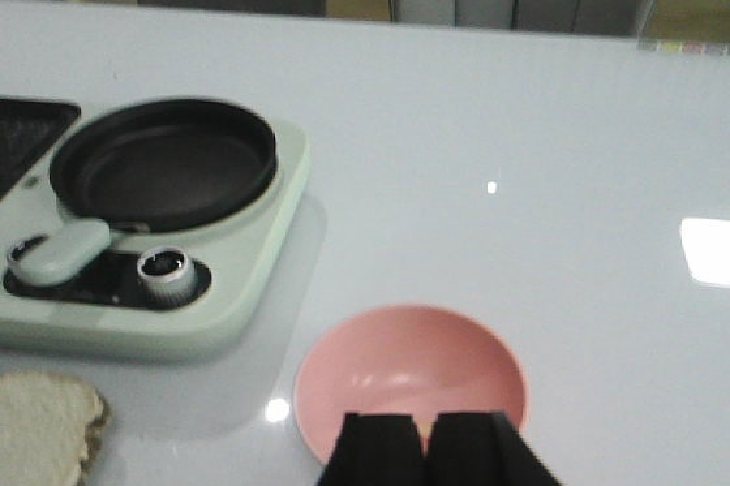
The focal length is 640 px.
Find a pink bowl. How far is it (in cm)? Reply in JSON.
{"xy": [419, 361], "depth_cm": 42.2}
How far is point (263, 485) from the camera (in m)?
0.39
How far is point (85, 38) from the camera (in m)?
0.80
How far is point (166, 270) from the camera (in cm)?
40.4
